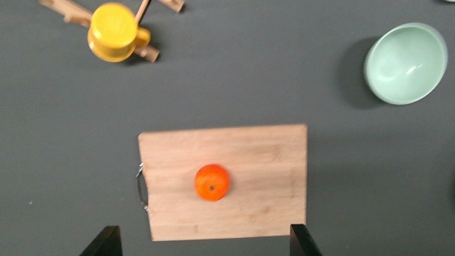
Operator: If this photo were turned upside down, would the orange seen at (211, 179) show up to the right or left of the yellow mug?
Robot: Left
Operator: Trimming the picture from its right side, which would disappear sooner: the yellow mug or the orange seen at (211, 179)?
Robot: The orange
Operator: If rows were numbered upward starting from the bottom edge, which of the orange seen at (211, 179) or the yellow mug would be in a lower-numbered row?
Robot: The orange
